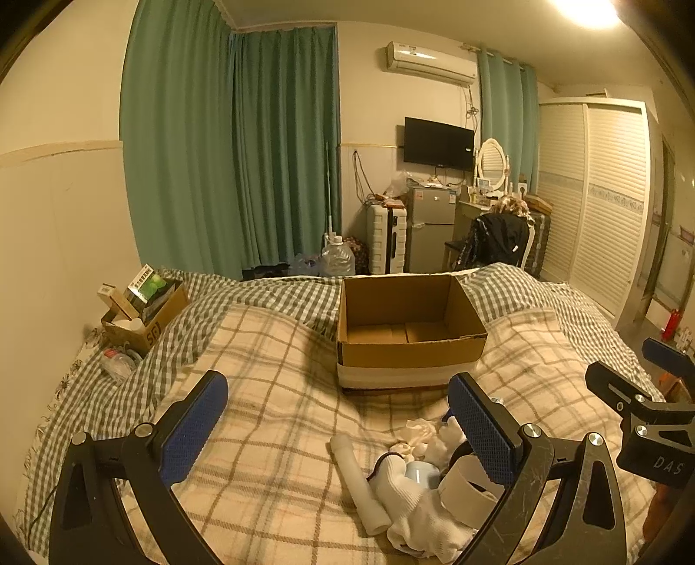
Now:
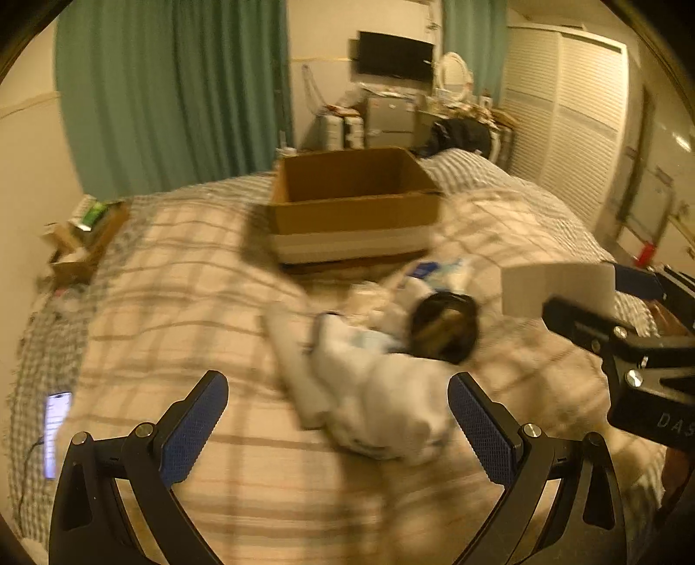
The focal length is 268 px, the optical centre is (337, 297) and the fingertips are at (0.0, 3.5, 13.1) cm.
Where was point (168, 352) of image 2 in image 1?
[246, 467]
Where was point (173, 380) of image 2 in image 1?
[255, 493]
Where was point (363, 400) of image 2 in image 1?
[411, 519]
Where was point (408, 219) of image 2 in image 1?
[455, 358]
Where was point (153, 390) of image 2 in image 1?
[235, 499]
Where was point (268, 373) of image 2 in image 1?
[337, 494]
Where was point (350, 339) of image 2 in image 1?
[404, 472]
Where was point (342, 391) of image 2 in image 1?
[398, 513]
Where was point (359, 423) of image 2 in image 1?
[408, 535]
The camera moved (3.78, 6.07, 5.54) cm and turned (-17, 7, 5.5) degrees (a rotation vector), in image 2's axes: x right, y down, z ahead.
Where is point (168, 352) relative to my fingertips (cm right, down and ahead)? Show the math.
In image 1: (246, 467)
Lens distortion: too large to triangulate
Estimated depth ≈ 18.2 cm
Right of the camera ≈ -13.6 cm
Down from the camera ≈ 4.4 cm
Offset = (right, down, depth) - fingertips = (-13.6, 4.4, 18.2) - (0.0, 3.5, 13.1) = (-13.6, 0.9, 5.1) cm
Would closing now pinch that exact spot? no
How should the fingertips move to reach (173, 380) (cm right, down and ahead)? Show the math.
In image 1: (255, 493)
Lens distortion: too large to triangulate
Estimated depth ≈ 16.1 cm
Right of the camera ≈ -11.9 cm
Down from the camera ≈ 6.0 cm
Offset = (right, down, depth) - fingertips = (-11.9, 6.0, 16.1) - (0.0, 3.5, 13.1) = (-11.9, 2.5, 3.0) cm
Would closing now pinch that exact spot? no
